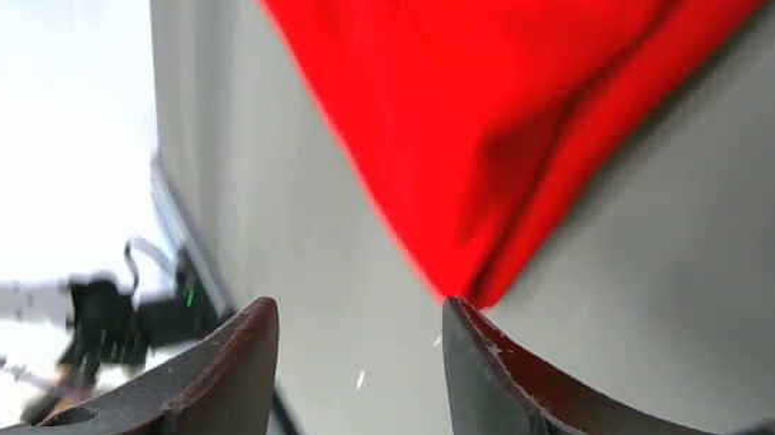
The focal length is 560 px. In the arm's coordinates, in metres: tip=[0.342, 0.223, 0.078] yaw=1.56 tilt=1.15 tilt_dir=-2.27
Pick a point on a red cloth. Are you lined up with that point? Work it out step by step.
Red cloth: pixel (485, 34)
Where the gripper would land, going straight down: (509, 275)
Error right in the image ≈ -0.003 m
Error up in the image ≈ 0.072 m
Image right, in the arm's axes = (cos(yaw), sin(yaw)) = (cos(1.56), sin(1.56)) = (0.011, 1.000)
Image up, in the arm's axes = (-sin(yaw), cos(yaw)) = (-1.000, 0.011)
Move = error right · image right + error up · image up = -0.003 · (0.011, 1.000) + 0.072 · (-1.000, 0.011) = (-0.072, -0.002) m
Goal = tip + move = (0.342, 0.223) + (-0.072, -0.002) = (0.270, 0.221) m
Length of the move = √((-0.072)² + (-0.002)²) = 0.072 m
Lined up (within 0.02 m)? 0.072 ≥ 0.02, so no
